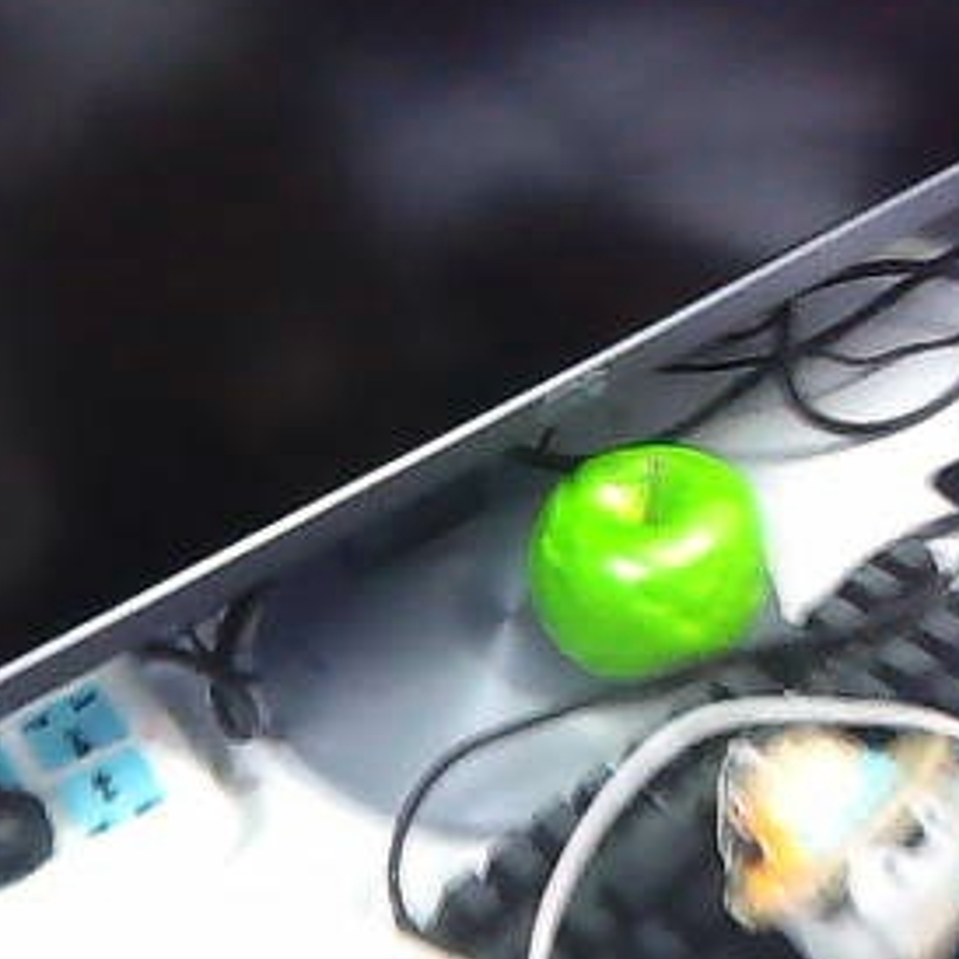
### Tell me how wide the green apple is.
7.6 centimeters

